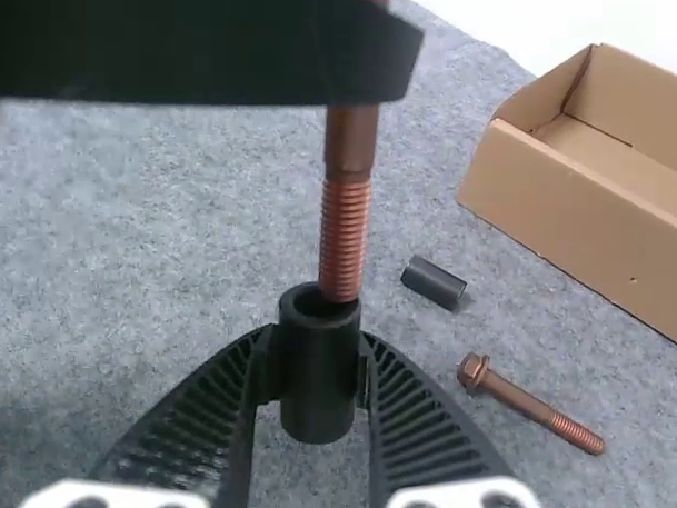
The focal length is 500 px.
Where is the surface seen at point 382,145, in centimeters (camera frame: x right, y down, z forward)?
(3.4, -8.3, 38.0)

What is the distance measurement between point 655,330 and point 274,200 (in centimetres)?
24.7

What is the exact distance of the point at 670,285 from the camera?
0.907 feet

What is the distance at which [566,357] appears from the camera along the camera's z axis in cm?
27.8

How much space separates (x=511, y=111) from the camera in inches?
13.39

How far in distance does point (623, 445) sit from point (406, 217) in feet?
0.57

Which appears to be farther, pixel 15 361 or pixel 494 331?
pixel 494 331

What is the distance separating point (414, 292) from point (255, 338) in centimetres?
18.0

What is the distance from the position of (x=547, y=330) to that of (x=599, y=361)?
0.103 ft

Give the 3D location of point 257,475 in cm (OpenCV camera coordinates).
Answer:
(-3.4, 9.4, 21.5)

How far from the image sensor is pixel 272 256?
0.29m

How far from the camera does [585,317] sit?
0.30 metres

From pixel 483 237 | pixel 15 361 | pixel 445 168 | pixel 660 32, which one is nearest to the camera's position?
pixel 15 361

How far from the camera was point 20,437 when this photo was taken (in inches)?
8.34

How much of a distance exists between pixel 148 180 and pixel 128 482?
27.1 centimetres

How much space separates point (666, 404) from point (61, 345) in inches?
12.22

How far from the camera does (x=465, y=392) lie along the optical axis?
254 mm

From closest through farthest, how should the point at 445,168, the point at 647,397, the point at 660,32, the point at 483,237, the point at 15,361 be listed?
1. the point at 15,361
2. the point at 647,397
3. the point at 483,237
4. the point at 445,168
5. the point at 660,32

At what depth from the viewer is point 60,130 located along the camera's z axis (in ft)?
1.11

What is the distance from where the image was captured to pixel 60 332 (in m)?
0.24

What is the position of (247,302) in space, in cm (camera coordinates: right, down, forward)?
(-4.9, 2.6, 27.1)
